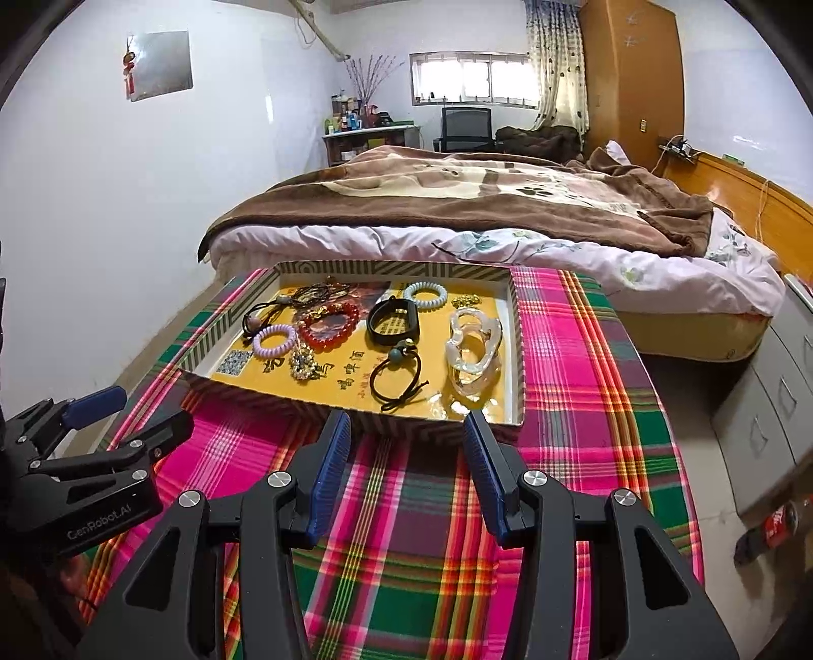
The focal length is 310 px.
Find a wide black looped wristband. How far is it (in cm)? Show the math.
Pixel: (385, 308)
Edges: (366, 324), (418, 317)
Span in pixels = √((418 - 366)² + (324 - 317)²) = 52 px
Physical span ≈ 5.5 cm
Depth = focal length · physical span / span in pixels = 310 · 5.5 / 52 = 32.8 cm
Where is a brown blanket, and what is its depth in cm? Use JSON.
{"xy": [605, 202], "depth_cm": 95.6}
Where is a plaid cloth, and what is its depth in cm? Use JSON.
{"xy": [407, 576], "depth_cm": 15.2}
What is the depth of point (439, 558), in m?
0.160
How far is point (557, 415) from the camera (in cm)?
23.5
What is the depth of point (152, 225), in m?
1.006
